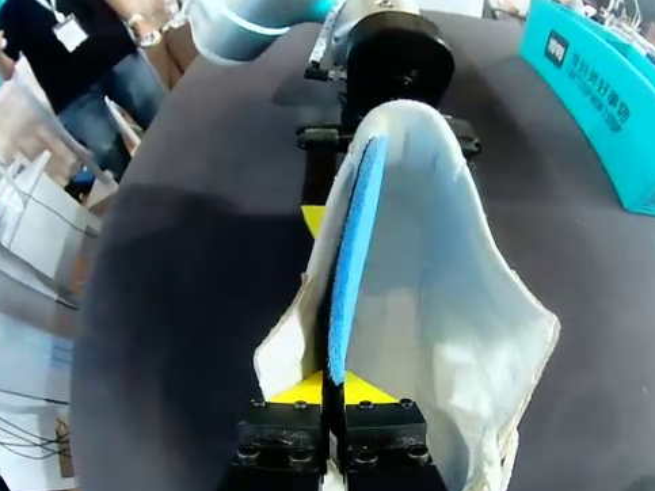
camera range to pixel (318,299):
11 cm.
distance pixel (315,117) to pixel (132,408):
35 cm.
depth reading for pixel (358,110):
19 cm.
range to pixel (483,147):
25 cm.
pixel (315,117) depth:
30 cm.
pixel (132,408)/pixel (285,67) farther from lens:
Pixel (285,67).
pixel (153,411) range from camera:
18 cm.
